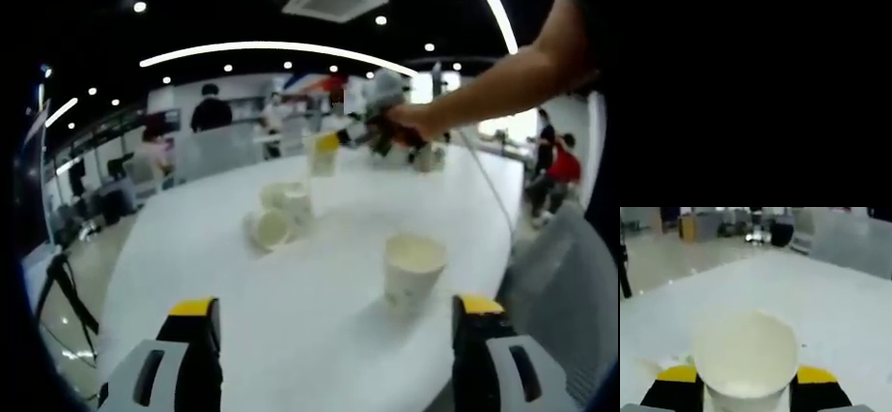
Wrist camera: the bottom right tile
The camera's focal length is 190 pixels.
Operator: Along the camera's optical axis, how much farther is the spot at pixel column 697, row 263 than the spot at pixel column 626, row 275? A rough figure will do.
Robot: Measured from the camera, the spot at pixel column 697, row 263 sits behind the spot at pixel column 626, row 275 by 271 cm.
Operator: Between the spot at pixel column 855, row 266 and the spot at pixel column 649, row 230, what's closest to the camera?
Robot: Of the two, the spot at pixel column 855, row 266 and the spot at pixel column 649, row 230, the one nearest the camera is the spot at pixel column 855, row 266.
Operator: hey which is further back, the spot at pixel column 855, row 382 or the spot at pixel column 741, row 409
Robot: Ranking the spot at pixel column 855, row 382 and the spot at pixel column 741, row 409 by depth, the farther comes out as the spot at pixel column 855, row 382.
Operator: Guess how far the spot at pixel column 779, row 245 is from the lens. A rough figure will do.
Robot: From the viewpoint of this photo, the spot at pixel column 779, row 245 is 416 cm away.
Operator: dist the spot at pixel column 855, row 382 to the spot at pixel column 697, row 263? A rough figure will do.
Robot: Between the spot at pixel column 855, row 382 and the spot at pixel column 697, row 263, the distance is 343 cm.
